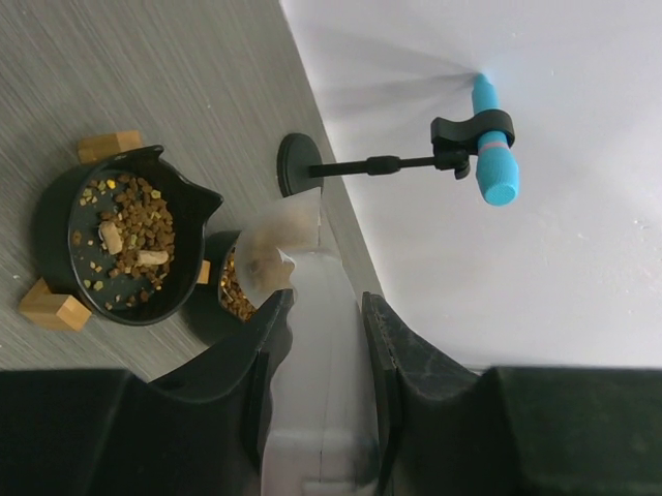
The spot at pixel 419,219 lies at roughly 83.5 cm from the camera.
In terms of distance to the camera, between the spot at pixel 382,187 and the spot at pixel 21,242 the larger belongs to the spot at pixel 382,187.
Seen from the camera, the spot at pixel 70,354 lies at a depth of 33.1 cm.
